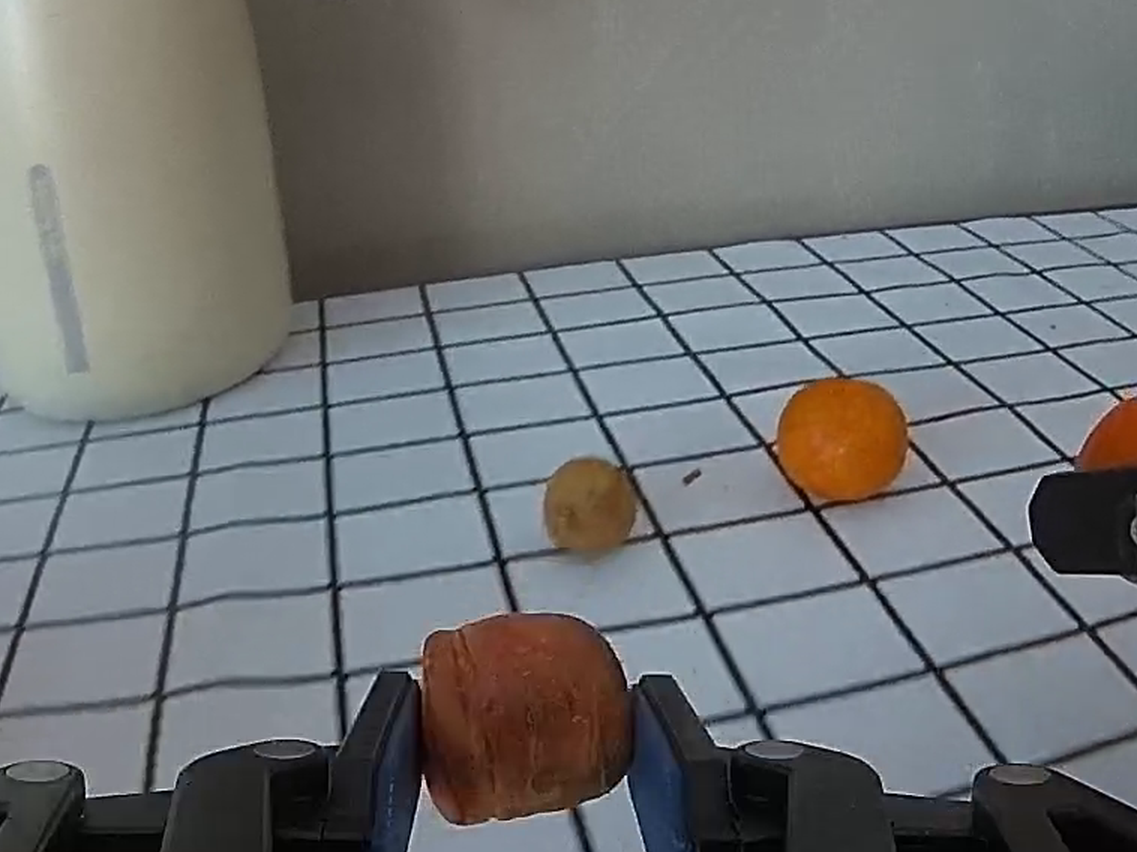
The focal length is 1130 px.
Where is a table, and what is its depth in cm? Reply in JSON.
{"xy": [830, 327], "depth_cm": 44.7}
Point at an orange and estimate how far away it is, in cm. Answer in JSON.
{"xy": [842, 435], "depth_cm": 31.4}
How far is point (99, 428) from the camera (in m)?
0.414
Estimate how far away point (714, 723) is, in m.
0.249
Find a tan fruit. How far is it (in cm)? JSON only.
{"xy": [590, 503], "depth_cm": 30.3}
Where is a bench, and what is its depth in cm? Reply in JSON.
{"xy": [905, 327], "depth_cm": 44.5}
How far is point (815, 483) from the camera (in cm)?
32.2
